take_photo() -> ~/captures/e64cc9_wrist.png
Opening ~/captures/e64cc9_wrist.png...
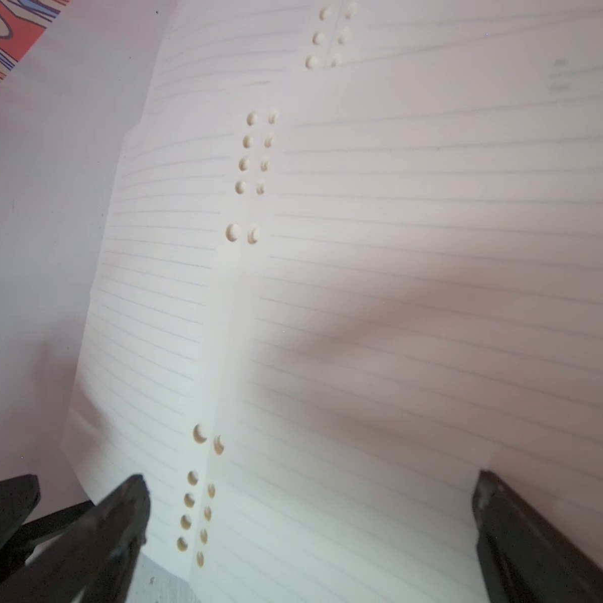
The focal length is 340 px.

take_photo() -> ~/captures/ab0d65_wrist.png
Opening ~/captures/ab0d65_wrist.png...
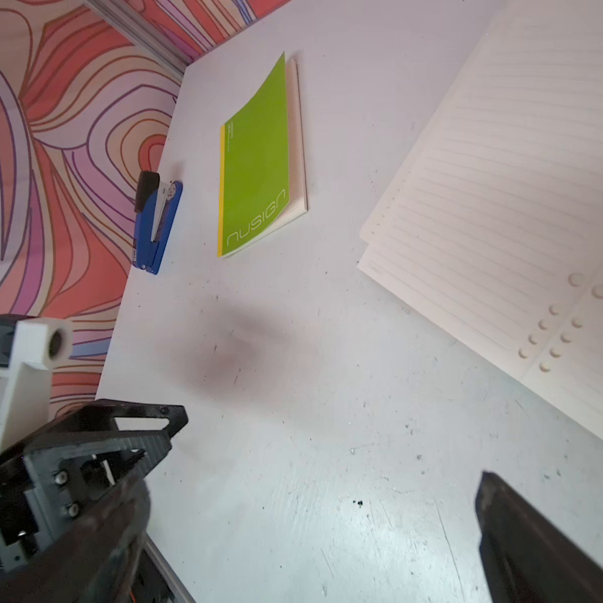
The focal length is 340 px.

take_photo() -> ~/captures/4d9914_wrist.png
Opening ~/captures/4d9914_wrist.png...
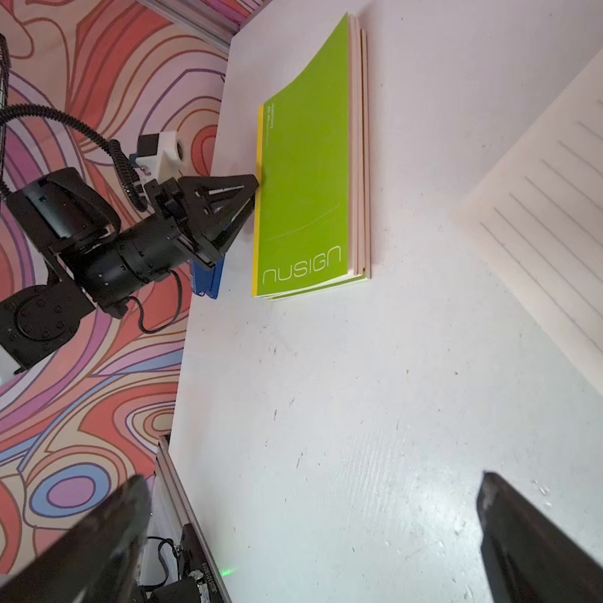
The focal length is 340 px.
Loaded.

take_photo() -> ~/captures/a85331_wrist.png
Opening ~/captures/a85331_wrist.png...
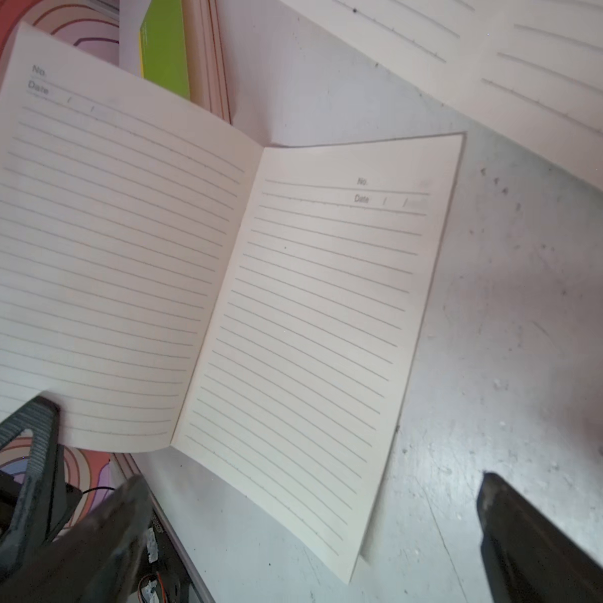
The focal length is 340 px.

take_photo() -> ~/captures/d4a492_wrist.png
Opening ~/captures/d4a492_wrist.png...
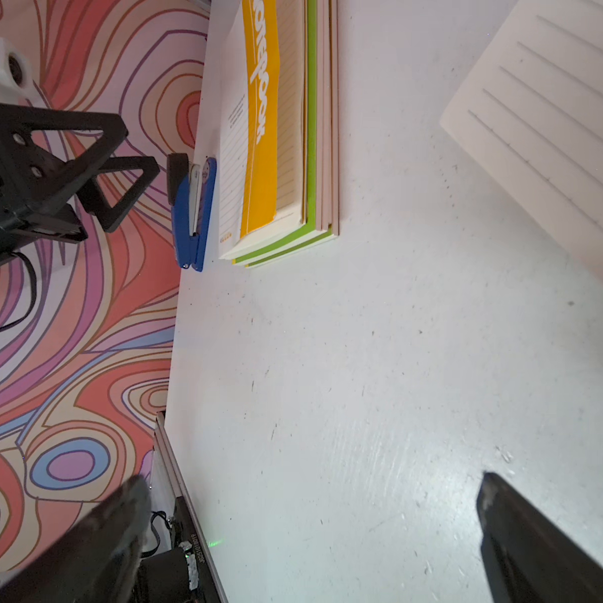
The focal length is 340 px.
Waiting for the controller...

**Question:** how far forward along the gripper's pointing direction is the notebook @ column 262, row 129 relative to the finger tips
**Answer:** The approach depth from the fingertips to the notebook @ column 262, row 129 is about 24.5 cm.

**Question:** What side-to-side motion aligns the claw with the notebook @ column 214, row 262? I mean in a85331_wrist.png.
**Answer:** Laterally, the notebook @ column 214, row 262 lies away from the gripper tips by 7.7 cm left.

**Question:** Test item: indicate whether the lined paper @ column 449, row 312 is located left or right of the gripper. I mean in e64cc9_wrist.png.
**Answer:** Relative to the end effector, the lined paper @ column 449, row 312 falls on the right.

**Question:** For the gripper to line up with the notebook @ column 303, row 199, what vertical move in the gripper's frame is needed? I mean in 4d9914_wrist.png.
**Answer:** The TCP, moving up or down in the tool frame to center on the notebook @ column 303, row 199, needs to go 2.6 cm up.

